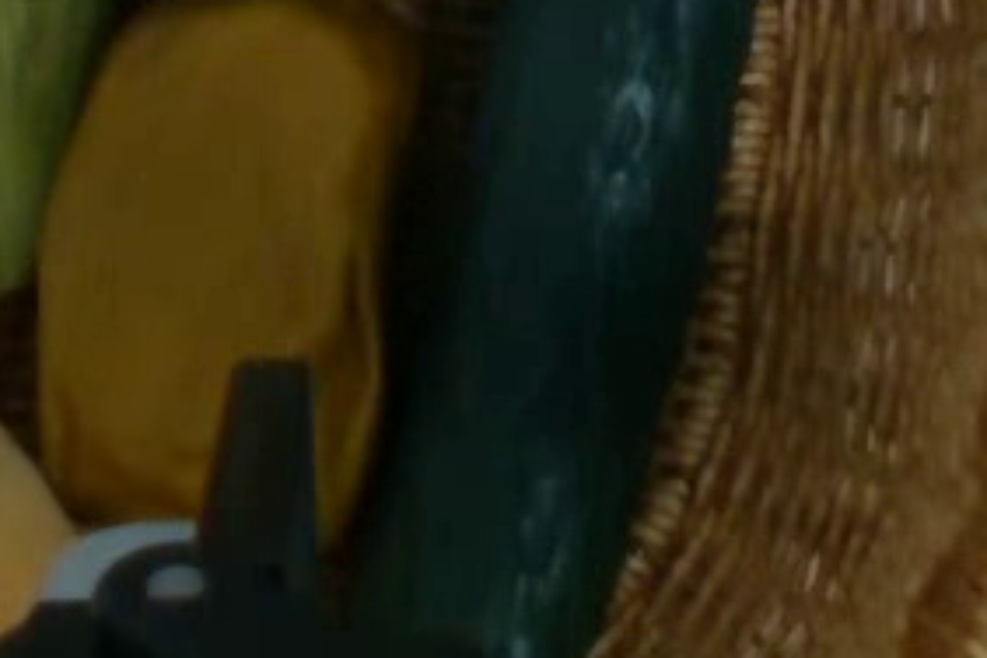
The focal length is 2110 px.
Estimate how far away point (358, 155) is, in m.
0.312
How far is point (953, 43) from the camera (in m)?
0.329
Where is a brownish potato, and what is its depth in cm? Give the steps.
Location: (225, 225)
Edges: (45, 224), (383, 264)
Size in the image = sqrt((383 - 45)^2 + (264 - 224)^2) = 340 px
True size ≈ 5.2 cm
Distance from the camera = focal length * true size / size in the image = 2110 * 5.2 / 340 = 32.3 cm
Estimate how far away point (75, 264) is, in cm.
31.5
